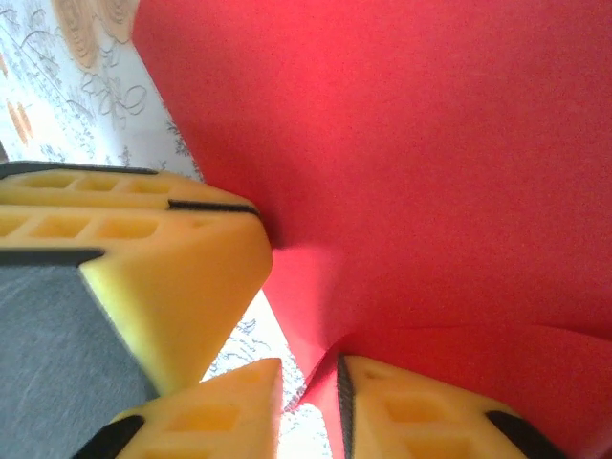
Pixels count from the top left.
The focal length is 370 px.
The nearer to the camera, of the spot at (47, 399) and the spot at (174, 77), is the spot at (47, 399).
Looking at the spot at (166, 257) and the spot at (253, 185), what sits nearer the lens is the spot at (166, 257).
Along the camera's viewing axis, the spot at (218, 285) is 7.8 cm out.
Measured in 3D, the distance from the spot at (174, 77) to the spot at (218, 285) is 6.2 cm.
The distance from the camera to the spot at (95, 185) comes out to 9.5 cm.
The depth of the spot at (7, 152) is 40.3 cm.
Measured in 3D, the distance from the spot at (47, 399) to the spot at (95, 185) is 5.1 cm.
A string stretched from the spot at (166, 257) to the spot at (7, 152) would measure 46.1 cm.
